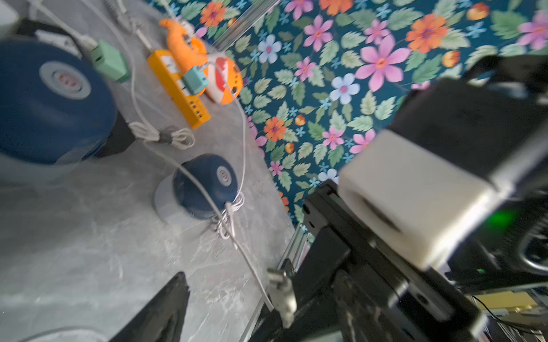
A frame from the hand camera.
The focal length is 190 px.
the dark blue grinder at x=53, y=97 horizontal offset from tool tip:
Left: 15.9 cm.
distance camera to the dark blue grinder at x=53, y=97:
14.3 cm.
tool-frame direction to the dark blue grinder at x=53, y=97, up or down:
Up.
